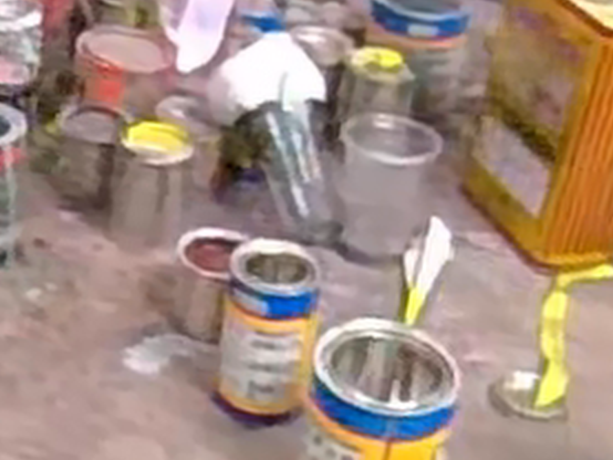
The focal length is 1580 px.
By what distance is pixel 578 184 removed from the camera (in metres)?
1.451

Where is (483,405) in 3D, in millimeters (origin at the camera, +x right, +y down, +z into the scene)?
(139, 140, 1290)

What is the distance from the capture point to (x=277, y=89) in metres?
1.415

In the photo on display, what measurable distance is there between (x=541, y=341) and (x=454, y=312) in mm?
81

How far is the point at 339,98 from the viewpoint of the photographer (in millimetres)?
1458

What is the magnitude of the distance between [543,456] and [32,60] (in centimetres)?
62.0

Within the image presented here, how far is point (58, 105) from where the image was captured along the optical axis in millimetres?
1470

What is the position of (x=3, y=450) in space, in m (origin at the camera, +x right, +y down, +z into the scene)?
(-0.225, 0.165, 1.164)

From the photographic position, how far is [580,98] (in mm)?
1436

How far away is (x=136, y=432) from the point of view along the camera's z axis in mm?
1209

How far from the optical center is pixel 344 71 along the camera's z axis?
1509 mm

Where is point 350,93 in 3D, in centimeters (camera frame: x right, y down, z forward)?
(3.9, -12.4, 145.7)

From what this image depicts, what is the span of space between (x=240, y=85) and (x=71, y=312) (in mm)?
254

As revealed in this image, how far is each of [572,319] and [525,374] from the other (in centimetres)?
9.1

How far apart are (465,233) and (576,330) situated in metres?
0.160

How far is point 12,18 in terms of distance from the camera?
1.543m

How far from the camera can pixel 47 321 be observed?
4.307 feet
